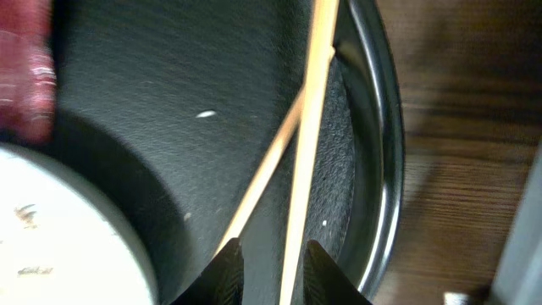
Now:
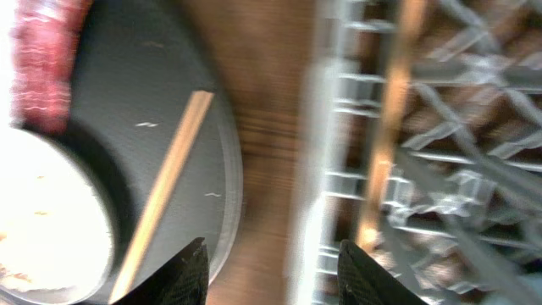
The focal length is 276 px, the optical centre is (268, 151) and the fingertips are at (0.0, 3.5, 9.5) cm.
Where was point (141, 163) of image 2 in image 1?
[202, 185]
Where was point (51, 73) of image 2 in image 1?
[16, 31]
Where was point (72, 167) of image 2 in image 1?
[76, 195]
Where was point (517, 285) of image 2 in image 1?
out of view
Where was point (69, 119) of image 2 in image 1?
[59, 116]
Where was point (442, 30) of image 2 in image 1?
out of view
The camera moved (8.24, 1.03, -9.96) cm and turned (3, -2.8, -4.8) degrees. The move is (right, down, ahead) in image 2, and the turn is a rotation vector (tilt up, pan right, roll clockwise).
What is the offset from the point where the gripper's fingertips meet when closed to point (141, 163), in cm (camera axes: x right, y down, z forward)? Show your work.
In image 1: (202, 185)
Lens distortion: small
Without the rotation = (202, 185) rotated by (-3, 2.8, 4.8) degrees = (212, 194)
Parallax in x = 212 − 141 = 71 px
Pixels from centre = 212 − 268 = -56 px
Depth = (focal length × move right − pixels from centre × move ahead) / parallax = (276 × 8.24 − (-56) × (-9.96)) / 71 = (2274.24 − 557.76) / 71 = 1716.48 / 71 = 24.2 cm
Right of the camera = (x − centre x) × depth / focal length = (141 − 268) × 24.2 / 276 = -11.1 cm
Down from the camera = (y − centre y) × depth / focal length = (163 − 151) × 24.2 / 276 = 1.1 cm
From the fingertips = (right, down, depth) − fingertips = (-11.1, 1.1, 24.2) − (0.0, 3.5, 9.5) = (-11.1, -2.4, 14.7) cm
If I closed now, would that point be between the fingertips? no
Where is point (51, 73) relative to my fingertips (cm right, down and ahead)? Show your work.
In image 1: (16, 31)
Lens distortion: small
Without the rotation = (16, 31) rotated by (-3, 2.8, 4.8) degrees = (54, 34)
Parallax in y = 34 − 73 = -39 px
Pixels from centre = 34 − 151 = -117 px
Depth = (focal length × move down − pixels from centre × move ahead) / parallax = (276 × 1.03 − (-117) × (-9.96)) / (-39) = (284.28 − 1165.32) / (-39) = -881.04 / (-39) = 22.6 cm
Right of the camera ≈ -18.0 cm
Down from the camera ≈ -6.5 cm
From the fingertips = (right, down, depth) − fingertips = (-18.0, -6.5, 22.6) − (0.0, 3.5, 9.5) = (-18.0, -10.0, 13.1) cm
If I closed now, would that point be between the fingertips? no
